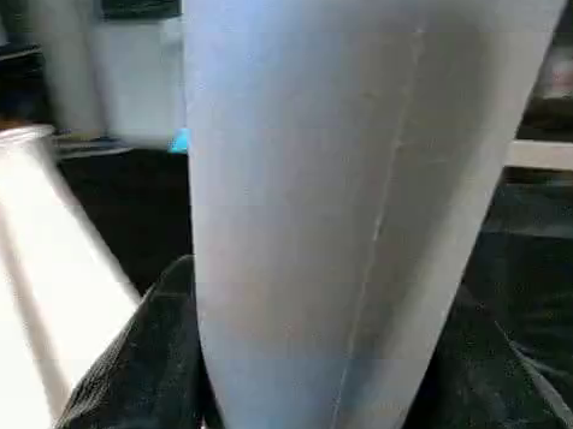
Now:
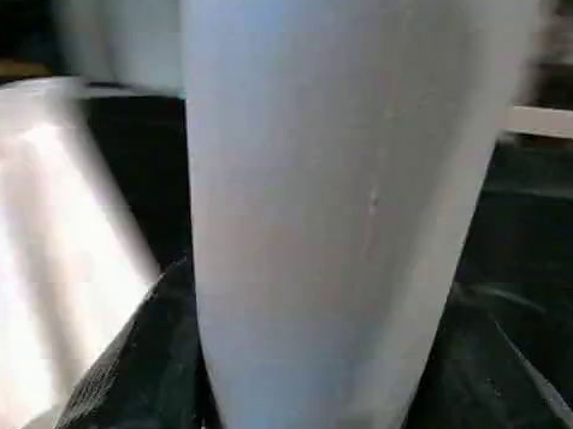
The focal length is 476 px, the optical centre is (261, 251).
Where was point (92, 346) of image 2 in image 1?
hidden
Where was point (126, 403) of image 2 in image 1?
on the gripper
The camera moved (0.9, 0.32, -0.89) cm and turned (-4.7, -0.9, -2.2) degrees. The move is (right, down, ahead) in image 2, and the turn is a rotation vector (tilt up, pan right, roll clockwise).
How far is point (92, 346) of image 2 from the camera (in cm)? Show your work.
In image 1: hidden, so can't triangulate
Depth ≈ 26.6 cm
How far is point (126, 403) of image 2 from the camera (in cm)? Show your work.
In image 1: it moves with the camera, so can't triangulate
Depth ≈ 6.0 cm
